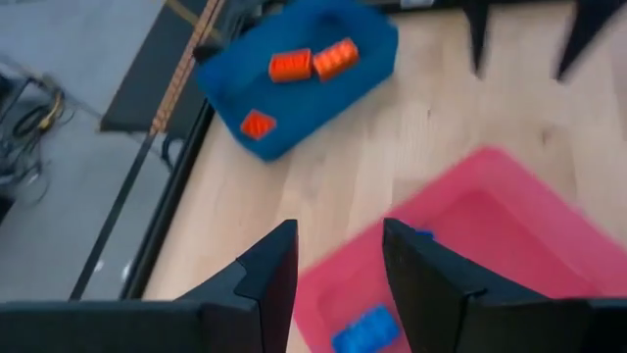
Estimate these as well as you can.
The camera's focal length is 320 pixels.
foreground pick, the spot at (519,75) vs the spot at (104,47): The spot at (519,75)
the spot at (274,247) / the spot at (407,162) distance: 13.2 inches
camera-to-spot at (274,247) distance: 3.2 inches
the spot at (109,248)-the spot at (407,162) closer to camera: The spot at (407,162)
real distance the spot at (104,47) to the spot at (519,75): 113.3 inches
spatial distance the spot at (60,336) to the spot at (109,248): 73.8 inches
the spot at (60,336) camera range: 1.4 inches
